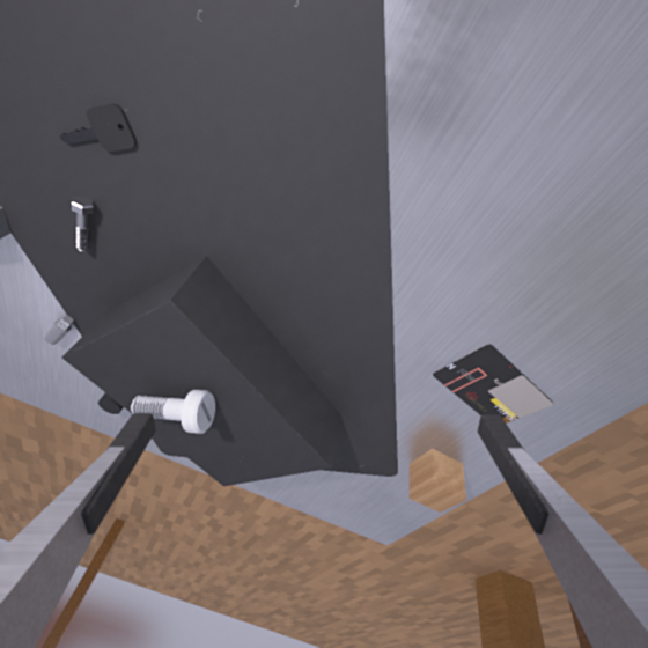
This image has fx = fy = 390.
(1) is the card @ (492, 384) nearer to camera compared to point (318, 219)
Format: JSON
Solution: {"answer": false}
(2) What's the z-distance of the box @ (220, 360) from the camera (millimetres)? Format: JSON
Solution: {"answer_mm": 265}
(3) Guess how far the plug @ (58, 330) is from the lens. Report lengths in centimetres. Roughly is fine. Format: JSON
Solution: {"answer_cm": 35}
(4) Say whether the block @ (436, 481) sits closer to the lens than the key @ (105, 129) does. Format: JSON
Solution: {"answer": false}
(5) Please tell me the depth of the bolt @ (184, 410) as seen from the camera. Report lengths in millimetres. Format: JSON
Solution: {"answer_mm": 268}
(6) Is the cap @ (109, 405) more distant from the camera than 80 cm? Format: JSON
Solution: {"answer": false}
